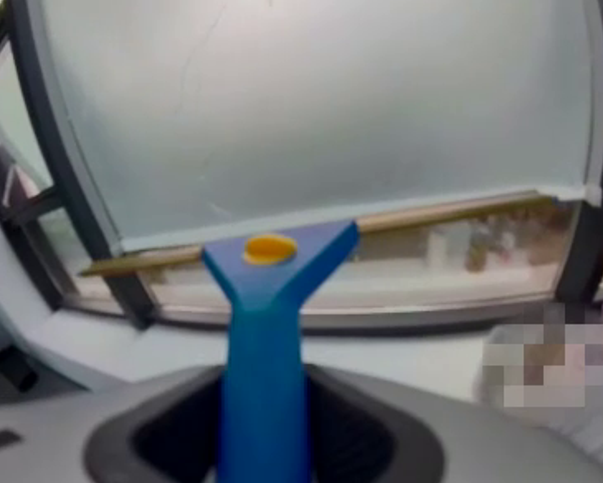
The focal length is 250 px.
### What is the depth value of the spot at pixel (448, 80)? Tell me briefly.
46.7 centimeters from the camera.

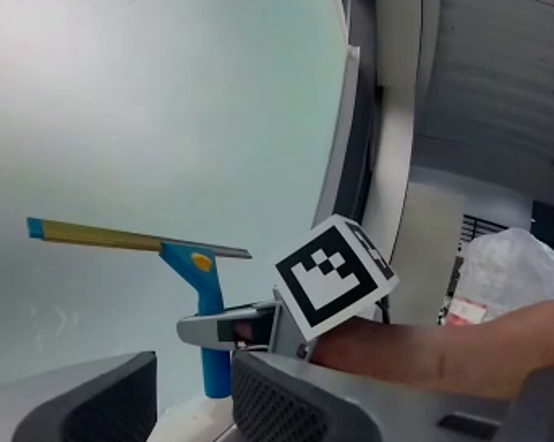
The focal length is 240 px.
### What is the depth value of the squeegee near (201, 295)? Tell me briefly.
23.9 centimeters from the camera.

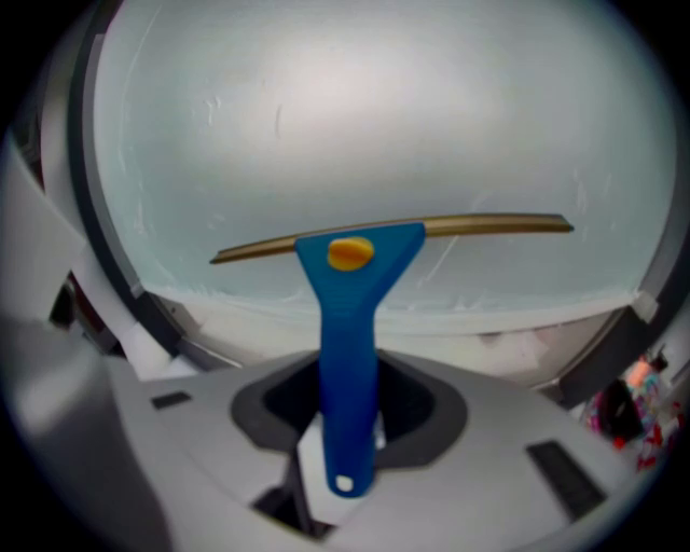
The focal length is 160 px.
### What is the depth value of the squeegee near (349, 323)? Tell me briefly.
7.9 centimeters from the camera.

